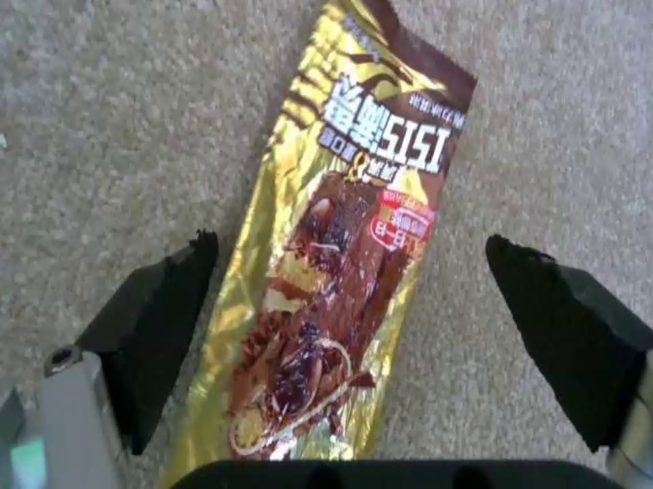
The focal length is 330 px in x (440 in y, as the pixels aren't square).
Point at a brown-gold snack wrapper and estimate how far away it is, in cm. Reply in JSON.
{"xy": [289, 386], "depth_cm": 11.6}
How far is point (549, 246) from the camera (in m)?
0.178
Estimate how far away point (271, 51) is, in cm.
13.3
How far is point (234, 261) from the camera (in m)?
0.116
